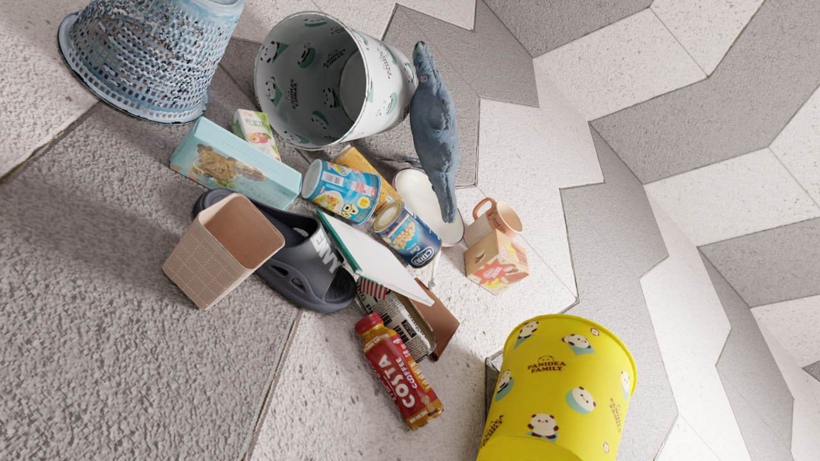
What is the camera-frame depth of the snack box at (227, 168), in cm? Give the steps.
Edge pixels: (182, 139), (292, 203)
Actual size across the line of sight ≈ 18.6 cm
Apparent size = √((292 - 182)² + (203 - 139)²) = 127 px
Focal length ≈ 590 px
Depth = focal length · actual size / apparent size = 590 · 18.6 / 127 = 86.4 cm
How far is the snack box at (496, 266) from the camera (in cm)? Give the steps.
Edge pixels: (471, 280), (519, 245)
Actual size across the line of sight ≈ 12.4 cm
Apparent size = √((519 - 471)² + (280 - 245)²) = 59 px
Depth = focal length · actual size / apparent size = 590 · 12.4 / 59 = 124.0 cm
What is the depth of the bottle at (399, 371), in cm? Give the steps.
Edge pixels: (363, 317), (428, 422)
Actual size across the line of sight ≈ 18.1 cm
Apparent size = √((428 - 363)² + (422 - 317)²) = 123 px
Depth = focal length · actual size / apparent size = 590 · 18.1 / 123 = 86.8 cm
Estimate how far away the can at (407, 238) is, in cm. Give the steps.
Edge pixels: (380, 210), (432, 260)
Actual size across the line of sight ≈ 13.0 cm
Apparent size = √((432 - 380)² + (260 - 210)²) = 72 px
Depth = focal length · actual size / apparent size = 590 · 13.0 / 72 = 106.5 cm
